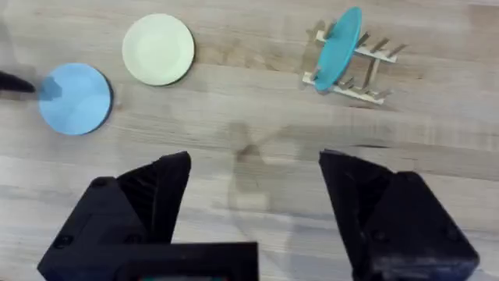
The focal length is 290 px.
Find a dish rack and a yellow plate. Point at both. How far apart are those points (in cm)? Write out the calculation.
Dish rack: pixel (366, 74), depth ≈ 44.9 cm
Yellow plate: pixel (158, 48), depth ≈ 45.5 cm
Difference in the image plane ≈ 33.3 cm
Depth difference = 45.5 - 44.9 = 0.6 cm
Distance = sqrt(difference in the image plane^2 + depth difference^2) = sqrt(33.3^2 + 0.6^2) = 33.3 cm
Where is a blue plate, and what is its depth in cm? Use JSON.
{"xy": [76, 99], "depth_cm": 45.7}
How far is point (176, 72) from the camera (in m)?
0.450
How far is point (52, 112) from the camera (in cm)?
45.6
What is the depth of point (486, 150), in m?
0.440
